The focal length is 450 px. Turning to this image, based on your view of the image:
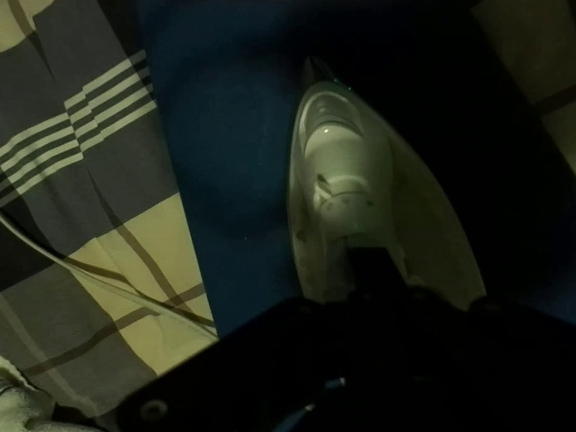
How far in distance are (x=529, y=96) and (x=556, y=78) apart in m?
0.017

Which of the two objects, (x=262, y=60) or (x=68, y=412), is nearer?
(x=262, y=60)

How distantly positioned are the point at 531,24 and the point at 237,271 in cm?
25.4

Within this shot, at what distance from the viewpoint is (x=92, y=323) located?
405 mm

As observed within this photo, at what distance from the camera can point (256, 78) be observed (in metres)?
0.295

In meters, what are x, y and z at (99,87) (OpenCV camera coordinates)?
(-0.136, -0.093, 0.324)

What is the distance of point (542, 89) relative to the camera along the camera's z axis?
280mm

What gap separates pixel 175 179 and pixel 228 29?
11.5 centimetres

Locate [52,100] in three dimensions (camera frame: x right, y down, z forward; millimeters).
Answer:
(-176, -87, 338)

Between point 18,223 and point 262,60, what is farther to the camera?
point 18,223

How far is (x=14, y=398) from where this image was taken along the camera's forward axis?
1.414 feet

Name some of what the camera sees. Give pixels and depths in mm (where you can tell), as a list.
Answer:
- blue ironing board (229, 210): 328 mm
- pale cord (48, 254)
- iron (344, 158): 217 mm

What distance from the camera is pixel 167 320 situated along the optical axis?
395mm

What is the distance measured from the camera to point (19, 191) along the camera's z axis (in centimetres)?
36.4

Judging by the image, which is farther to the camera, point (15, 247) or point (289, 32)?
point (15, 247)

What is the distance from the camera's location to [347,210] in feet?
0.649

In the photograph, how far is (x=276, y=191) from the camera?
0.319 m

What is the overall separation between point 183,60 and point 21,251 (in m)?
0.222
